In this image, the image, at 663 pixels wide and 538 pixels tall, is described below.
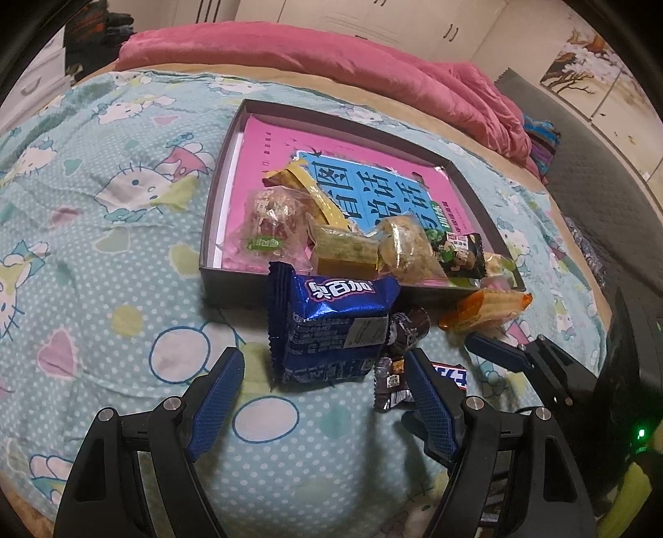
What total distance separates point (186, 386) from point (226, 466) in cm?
4.6

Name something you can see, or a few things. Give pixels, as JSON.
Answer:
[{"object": "bedspread", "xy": [103, 249]}]

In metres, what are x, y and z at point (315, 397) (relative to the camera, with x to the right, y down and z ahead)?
(-0.006, 0.064, 0.133)

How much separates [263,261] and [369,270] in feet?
0.199

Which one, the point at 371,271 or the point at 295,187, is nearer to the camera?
the point at 371,271

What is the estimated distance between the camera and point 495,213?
345 millimetres

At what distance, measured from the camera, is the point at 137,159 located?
16.6 cm

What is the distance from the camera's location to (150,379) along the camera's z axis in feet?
0.330

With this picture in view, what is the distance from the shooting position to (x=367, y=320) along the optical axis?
114 millimetres

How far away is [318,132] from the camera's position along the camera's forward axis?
0.875 ft

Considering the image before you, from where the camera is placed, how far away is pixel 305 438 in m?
0.119

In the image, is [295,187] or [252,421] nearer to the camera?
[252,421]

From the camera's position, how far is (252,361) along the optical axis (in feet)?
0.428

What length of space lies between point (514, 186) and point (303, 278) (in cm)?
68.5

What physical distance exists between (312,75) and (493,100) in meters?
0.791

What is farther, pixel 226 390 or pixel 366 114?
pixel 366 114

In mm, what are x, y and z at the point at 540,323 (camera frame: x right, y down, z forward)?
(277, 52, 242)

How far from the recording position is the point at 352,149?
0.278 meters
